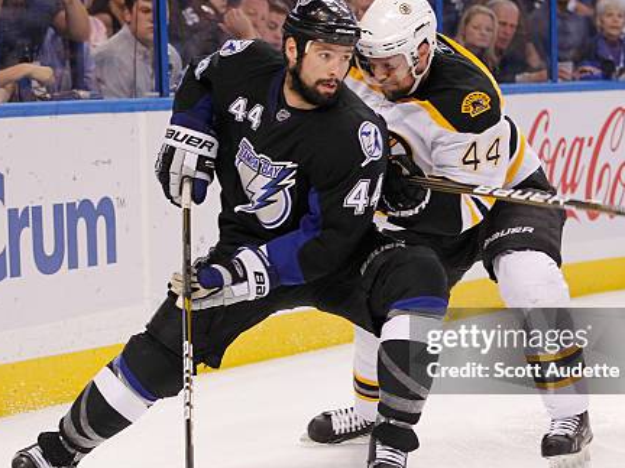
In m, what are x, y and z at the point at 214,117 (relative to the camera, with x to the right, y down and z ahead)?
(-0.21, -0.26, 6.35)

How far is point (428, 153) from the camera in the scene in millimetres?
6773

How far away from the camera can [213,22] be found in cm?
1001

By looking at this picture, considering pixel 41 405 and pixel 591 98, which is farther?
pixel 591 98

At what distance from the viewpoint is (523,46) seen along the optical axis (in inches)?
480

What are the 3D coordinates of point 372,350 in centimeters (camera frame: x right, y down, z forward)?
(15, 29, 720)

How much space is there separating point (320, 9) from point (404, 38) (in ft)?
1.49

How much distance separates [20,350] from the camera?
8.28 meters

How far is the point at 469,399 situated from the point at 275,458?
1.41 m

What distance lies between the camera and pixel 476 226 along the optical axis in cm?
707

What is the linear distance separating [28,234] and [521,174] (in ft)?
5.94

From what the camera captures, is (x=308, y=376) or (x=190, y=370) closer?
(x=190, y=370)

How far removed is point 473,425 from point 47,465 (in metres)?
1.71

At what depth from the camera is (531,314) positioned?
670 cm

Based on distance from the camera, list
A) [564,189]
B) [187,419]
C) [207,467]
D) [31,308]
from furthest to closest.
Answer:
[564,189]
[31,308]
[207,467]
[187,419]

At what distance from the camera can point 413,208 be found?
6.91 m

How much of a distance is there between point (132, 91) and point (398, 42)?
314 cm

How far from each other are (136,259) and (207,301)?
3003 millimetres

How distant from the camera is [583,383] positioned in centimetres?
686

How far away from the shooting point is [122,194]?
8.96 meters

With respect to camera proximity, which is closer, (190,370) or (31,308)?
(190,370)

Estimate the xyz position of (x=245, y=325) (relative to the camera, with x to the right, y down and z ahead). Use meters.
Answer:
(-0.15, 0.20, 6.40)

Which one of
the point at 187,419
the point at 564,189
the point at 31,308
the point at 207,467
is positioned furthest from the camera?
the point at 564,189
